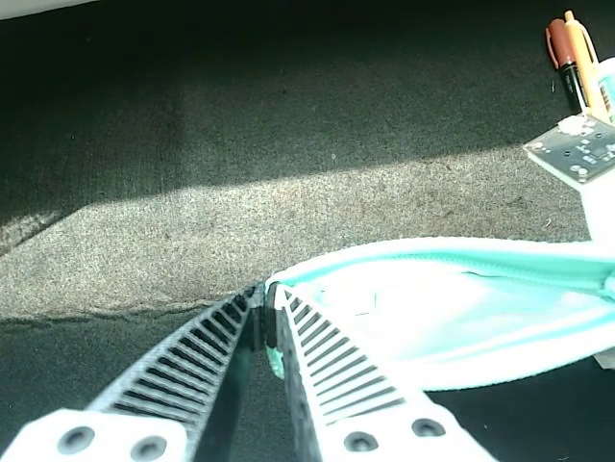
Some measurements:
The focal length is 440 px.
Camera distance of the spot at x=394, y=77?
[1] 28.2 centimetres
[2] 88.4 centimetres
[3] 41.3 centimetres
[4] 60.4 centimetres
1

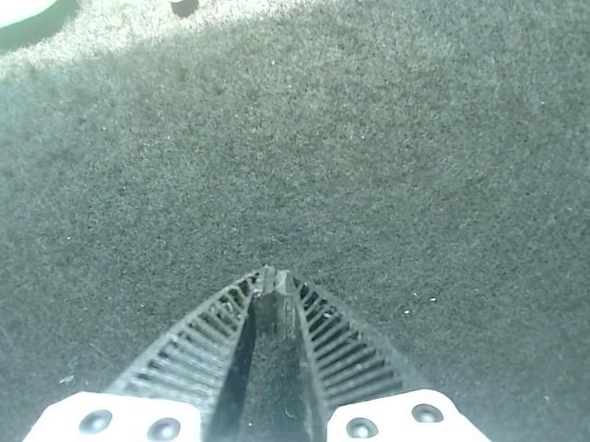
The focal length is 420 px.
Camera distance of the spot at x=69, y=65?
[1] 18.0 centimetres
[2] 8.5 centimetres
1

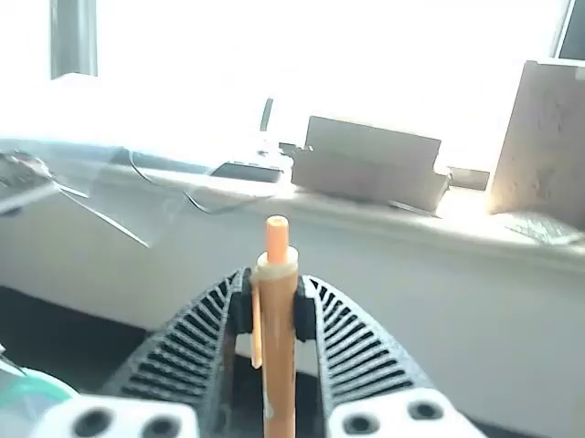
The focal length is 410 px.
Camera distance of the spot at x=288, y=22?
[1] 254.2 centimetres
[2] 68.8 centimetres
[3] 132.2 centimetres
2

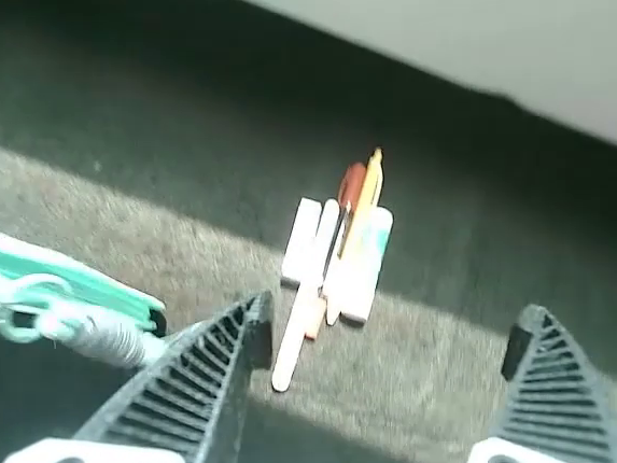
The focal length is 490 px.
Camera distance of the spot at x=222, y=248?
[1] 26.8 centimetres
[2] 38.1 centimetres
2

